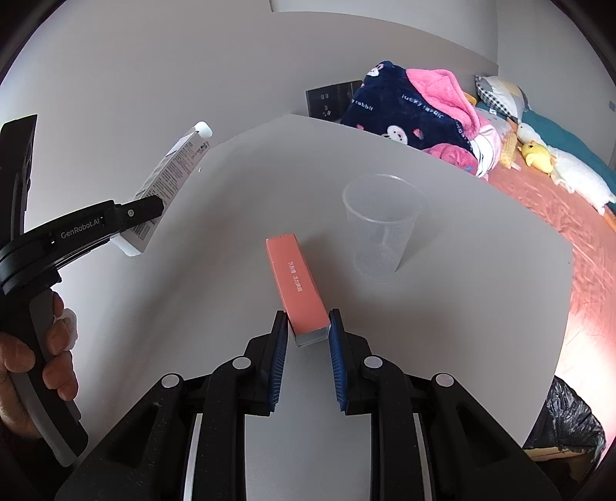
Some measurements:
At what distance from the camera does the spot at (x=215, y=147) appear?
about 34.0 cm
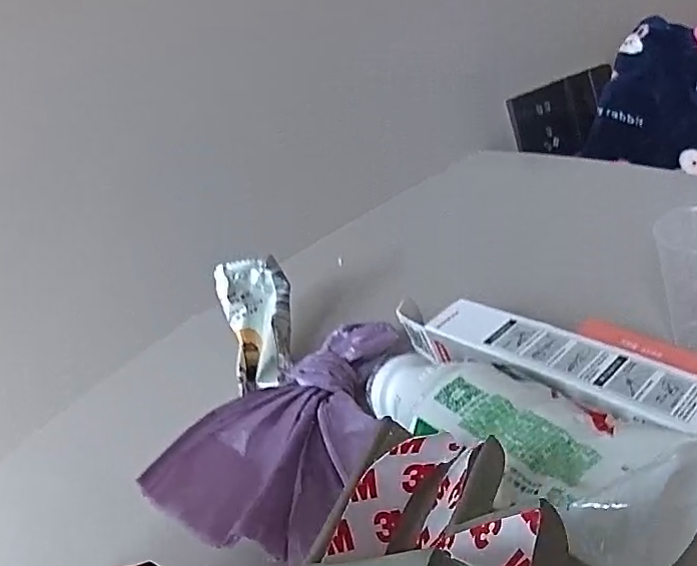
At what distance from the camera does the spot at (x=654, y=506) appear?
about 13.7 cm
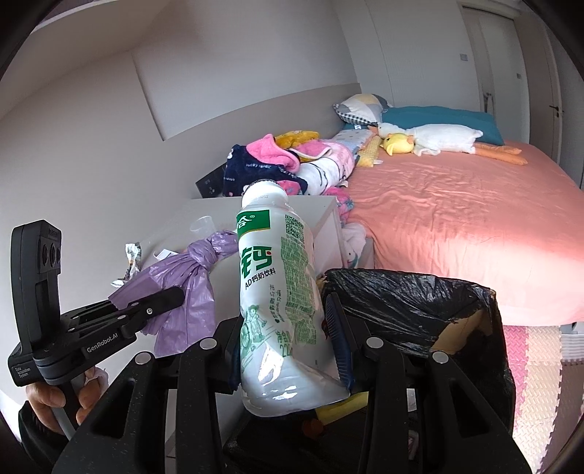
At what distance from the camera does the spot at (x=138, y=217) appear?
about 53.3 cm
